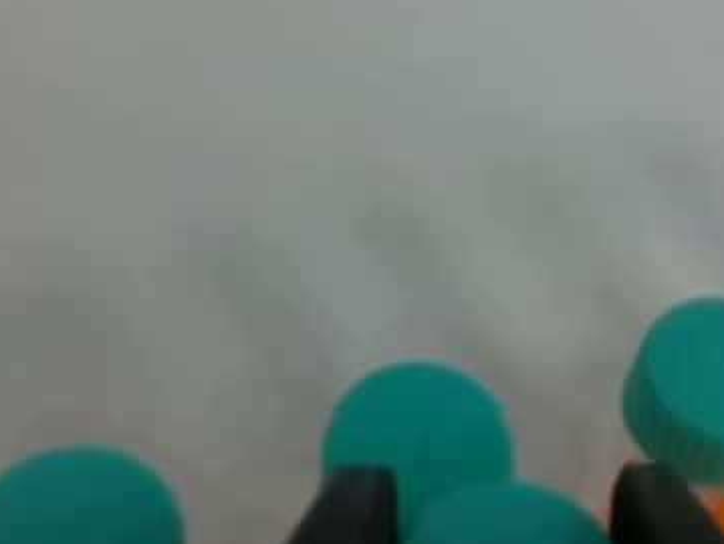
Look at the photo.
Prompt: How far back from the lens is point x=601, y=270?
Response: approx. 0.280 metres

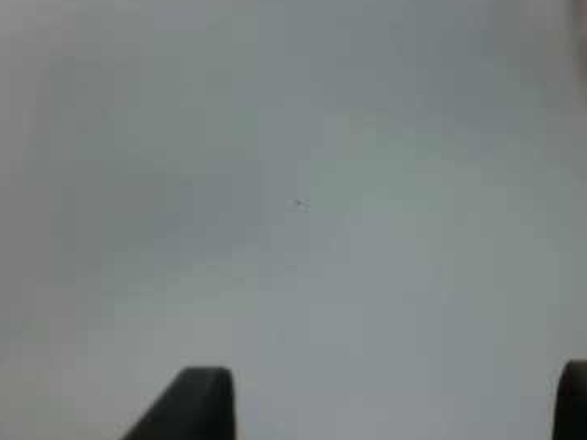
Prompt: How far back from the lens is point x=501, y=323?
Response: approx. 0.402 metres

